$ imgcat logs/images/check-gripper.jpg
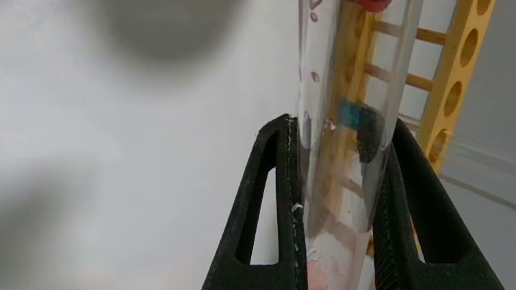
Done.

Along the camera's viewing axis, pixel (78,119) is 18.3 centimeters out.
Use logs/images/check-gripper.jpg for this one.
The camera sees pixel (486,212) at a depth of 43.7 centimeters.
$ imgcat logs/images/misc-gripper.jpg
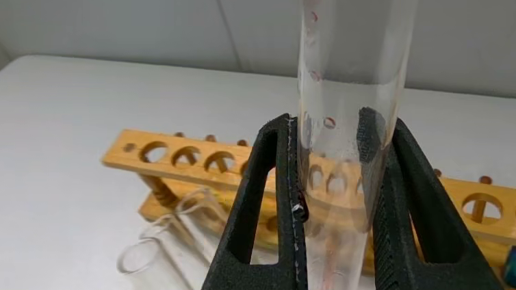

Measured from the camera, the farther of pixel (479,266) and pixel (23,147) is pixel (23,147).
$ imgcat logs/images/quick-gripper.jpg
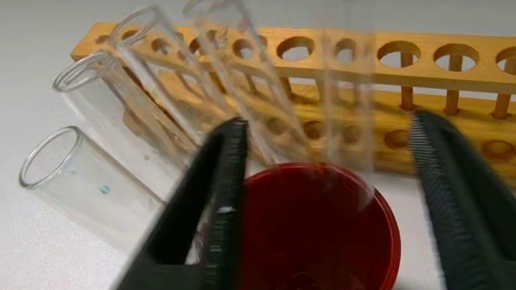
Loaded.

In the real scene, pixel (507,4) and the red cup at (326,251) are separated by 29.6 centimeters, point to point.
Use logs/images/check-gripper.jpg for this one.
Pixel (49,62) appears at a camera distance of 16.7 centimeters.
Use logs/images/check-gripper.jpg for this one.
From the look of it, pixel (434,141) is 25.3 centimeters from the camera.
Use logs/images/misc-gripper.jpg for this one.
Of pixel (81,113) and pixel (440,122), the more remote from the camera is pixel (81,113).
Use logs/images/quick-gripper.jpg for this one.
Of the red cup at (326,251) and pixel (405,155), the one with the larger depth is pixel (405,155).
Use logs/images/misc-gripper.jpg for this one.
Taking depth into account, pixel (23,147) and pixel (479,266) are 54.0 centimeters apart.
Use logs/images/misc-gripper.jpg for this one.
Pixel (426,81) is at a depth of 45.2 centimeters.
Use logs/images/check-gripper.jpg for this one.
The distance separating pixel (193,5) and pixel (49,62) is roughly 6.7 centimeters.
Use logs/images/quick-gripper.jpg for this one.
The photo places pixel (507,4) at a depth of 37.1 centimeters.
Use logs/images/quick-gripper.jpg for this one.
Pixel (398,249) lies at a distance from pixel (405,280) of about 9.3 centimeters.
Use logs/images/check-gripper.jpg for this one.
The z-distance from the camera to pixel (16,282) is 18.9 centimeters.
